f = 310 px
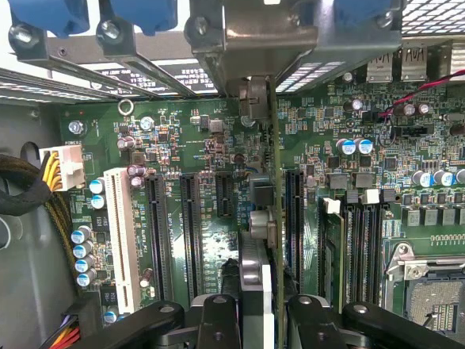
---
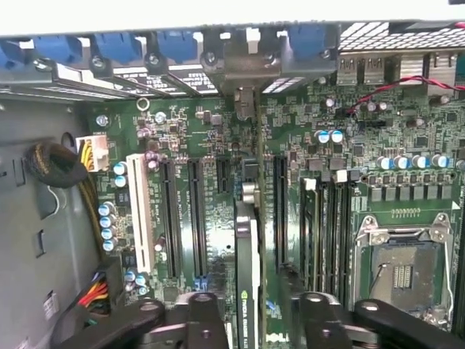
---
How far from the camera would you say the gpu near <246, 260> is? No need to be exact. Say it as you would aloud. fifteen centimetres
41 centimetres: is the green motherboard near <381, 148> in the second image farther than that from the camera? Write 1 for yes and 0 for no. 0
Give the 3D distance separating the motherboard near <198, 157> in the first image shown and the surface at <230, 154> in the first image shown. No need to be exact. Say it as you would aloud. two centimetres
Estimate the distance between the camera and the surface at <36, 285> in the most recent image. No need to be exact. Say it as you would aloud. seventeen centimetres
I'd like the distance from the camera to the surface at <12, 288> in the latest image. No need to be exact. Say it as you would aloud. fifteen centimetres
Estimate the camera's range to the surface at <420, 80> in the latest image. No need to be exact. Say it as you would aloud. nineteen centimetres
